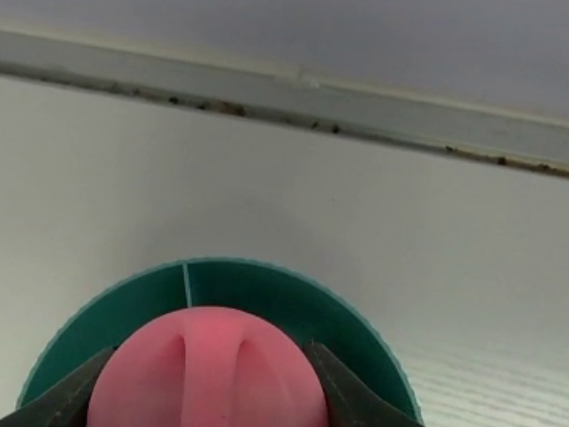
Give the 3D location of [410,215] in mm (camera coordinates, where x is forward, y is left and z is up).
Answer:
(339, -67, -2)

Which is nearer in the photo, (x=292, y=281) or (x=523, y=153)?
(x=292, y=281)

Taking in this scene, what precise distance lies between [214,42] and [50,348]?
0.701ft

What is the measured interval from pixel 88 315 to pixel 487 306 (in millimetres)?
200

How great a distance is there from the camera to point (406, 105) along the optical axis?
0.38 m

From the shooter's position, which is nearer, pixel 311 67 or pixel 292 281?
pixel 292 281

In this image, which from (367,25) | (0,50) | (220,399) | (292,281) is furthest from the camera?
(0,50)

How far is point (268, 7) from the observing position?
331mm

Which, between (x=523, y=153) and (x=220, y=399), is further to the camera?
(x=523, y=153)

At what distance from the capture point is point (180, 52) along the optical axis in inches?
15.00

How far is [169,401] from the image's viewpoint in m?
0.10

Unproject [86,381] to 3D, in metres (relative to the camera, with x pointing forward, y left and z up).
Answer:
(0.114, 0.038, -0.032)

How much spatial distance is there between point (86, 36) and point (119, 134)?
2.85 inches

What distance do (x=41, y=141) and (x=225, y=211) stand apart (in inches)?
4.74

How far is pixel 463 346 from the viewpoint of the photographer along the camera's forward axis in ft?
1.02

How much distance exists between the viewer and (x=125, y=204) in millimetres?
343

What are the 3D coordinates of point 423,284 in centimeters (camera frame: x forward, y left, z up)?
(32.4, -7.1, -3.7)

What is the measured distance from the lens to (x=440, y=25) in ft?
1.04

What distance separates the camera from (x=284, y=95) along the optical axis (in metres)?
0.38

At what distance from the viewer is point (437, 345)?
31.2cm

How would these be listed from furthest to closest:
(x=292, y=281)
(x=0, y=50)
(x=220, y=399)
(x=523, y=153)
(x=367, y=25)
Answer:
(x=0, y=50) > (x=523, y=153) > (x=367, y=25) > (x=292, y=281) > (x=220, y=399)

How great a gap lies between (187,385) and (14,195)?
29.2 centimetres

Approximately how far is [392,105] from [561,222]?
4.49 inches
